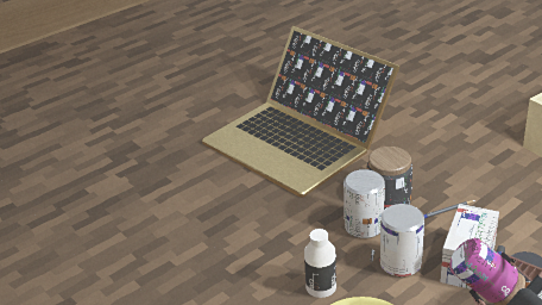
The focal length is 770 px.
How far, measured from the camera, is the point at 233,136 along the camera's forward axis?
67.72 inches

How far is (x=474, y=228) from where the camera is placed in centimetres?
130.8

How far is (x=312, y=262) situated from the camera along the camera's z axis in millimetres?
1273

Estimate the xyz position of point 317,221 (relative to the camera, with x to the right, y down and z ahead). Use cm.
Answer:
(9.1, 13.1, 147.9)

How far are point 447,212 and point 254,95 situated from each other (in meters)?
0.614

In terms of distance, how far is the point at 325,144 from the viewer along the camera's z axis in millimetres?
1668

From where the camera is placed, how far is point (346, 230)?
1.443m

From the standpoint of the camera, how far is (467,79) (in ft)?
6.172

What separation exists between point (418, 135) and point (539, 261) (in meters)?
0.569

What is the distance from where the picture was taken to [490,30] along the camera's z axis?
6.857 ft

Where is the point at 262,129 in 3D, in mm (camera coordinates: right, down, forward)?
(-19, -52, 1736)

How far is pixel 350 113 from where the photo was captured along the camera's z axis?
1.678 metres

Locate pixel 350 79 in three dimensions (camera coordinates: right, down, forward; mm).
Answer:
(174, -160, 1684)

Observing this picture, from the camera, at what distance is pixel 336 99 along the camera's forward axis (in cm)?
170.3
